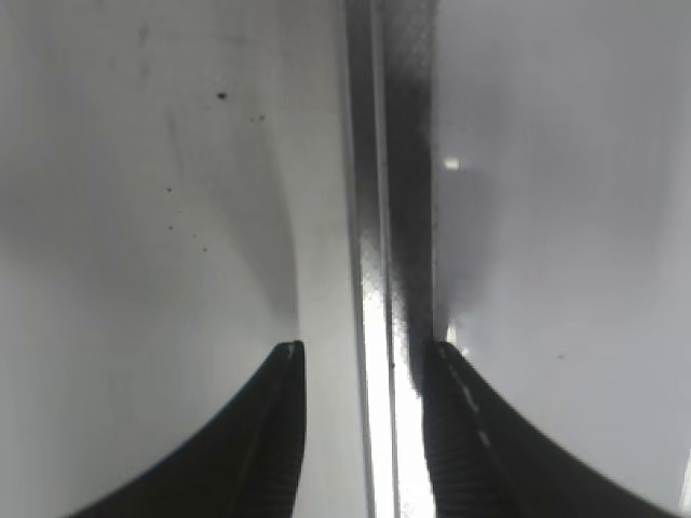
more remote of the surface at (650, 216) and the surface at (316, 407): The surface at (316, 407)
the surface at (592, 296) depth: 5 inches
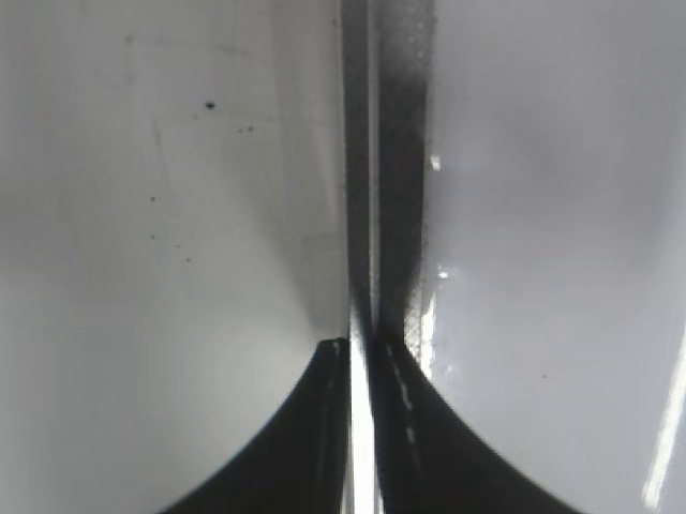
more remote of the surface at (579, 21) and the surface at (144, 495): The surface at (144, 495)
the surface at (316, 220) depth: 4 inches
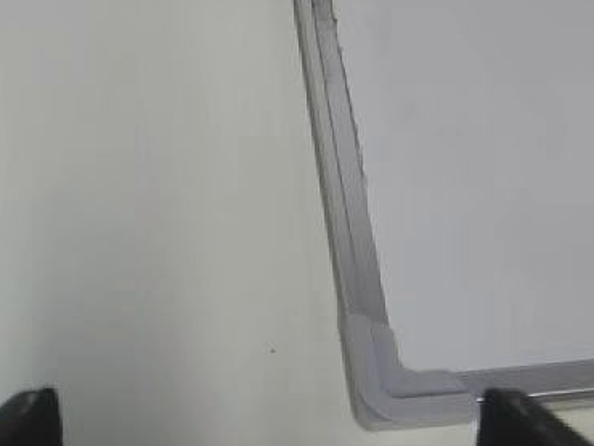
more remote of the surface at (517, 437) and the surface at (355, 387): The surface at (355, 387)
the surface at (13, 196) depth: 15 inches
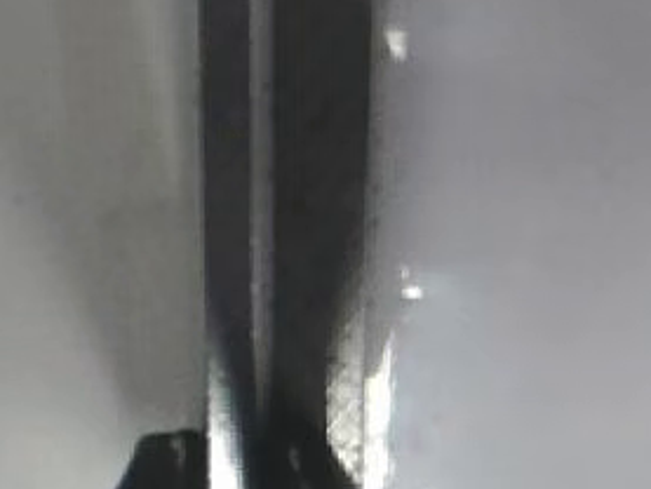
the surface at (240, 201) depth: 4 inches
